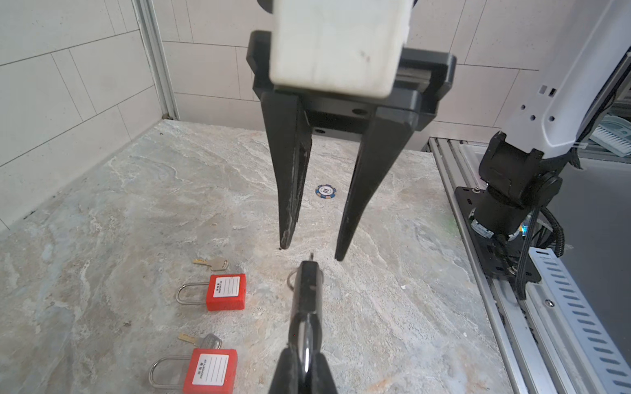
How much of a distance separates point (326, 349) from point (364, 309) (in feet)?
0.237

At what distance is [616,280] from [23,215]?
95.1 cm

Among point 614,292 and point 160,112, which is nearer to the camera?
point 614,292

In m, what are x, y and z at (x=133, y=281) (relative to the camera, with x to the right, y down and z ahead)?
(-0.251, 0.108, 0.354)

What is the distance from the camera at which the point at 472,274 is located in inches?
16.28

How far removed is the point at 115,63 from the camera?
1.948 feet

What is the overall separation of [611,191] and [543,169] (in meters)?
0.363

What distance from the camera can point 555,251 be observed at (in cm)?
45.3

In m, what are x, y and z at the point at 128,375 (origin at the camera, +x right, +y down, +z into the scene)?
(-0.198, 0.176, 0.270)

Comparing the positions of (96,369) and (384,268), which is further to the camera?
(384,268)

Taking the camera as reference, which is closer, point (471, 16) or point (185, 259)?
point (185, 259)

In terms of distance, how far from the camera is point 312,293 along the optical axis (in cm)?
10.5

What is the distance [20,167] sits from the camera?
0.435m

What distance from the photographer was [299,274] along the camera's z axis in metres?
0.114

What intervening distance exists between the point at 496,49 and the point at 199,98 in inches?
28.79

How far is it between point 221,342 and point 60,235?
32.6 cm

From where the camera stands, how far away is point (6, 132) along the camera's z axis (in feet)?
1.347

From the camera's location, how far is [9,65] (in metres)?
0.404

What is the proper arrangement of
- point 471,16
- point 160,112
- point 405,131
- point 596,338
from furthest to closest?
1. point 160,112
2. point 471,16
3. point 596,338
4. point 405,131

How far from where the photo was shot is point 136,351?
28.8cm

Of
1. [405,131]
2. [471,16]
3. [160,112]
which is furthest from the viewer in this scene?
[160,112]

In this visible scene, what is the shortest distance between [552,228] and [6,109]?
907 mm

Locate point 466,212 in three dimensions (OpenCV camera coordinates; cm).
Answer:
(26.3, 2.7, 49.9)
